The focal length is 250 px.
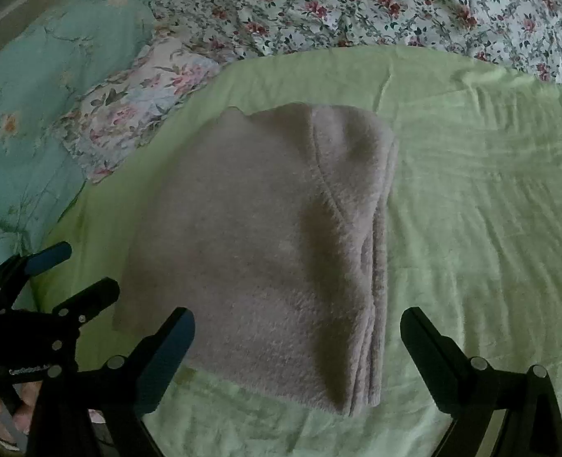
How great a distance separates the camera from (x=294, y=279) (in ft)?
0.53

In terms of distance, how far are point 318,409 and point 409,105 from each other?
357 millimetres

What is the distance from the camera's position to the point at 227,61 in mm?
539

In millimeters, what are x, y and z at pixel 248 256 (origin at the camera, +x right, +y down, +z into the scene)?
(-22, 19, 175)

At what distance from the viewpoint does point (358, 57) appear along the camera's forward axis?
369 millimetres

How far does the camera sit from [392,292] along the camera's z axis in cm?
17.7

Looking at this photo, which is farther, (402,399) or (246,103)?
(246,103)

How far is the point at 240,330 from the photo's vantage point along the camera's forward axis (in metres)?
0.16

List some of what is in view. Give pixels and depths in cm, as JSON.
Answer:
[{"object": "green sheet", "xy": [506, 234], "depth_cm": 16.5}]

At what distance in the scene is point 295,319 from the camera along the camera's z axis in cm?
15.4

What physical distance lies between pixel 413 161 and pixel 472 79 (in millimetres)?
238

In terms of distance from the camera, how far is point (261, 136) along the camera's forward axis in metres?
0.27

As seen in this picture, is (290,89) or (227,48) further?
(227,48)

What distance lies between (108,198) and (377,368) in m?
0.53

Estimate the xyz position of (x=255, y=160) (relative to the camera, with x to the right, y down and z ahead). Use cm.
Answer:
(-2.4, -6.2, 22.5)

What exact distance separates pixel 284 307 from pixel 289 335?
0.02 metres

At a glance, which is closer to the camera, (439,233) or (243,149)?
(439,233)

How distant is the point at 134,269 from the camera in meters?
0.20
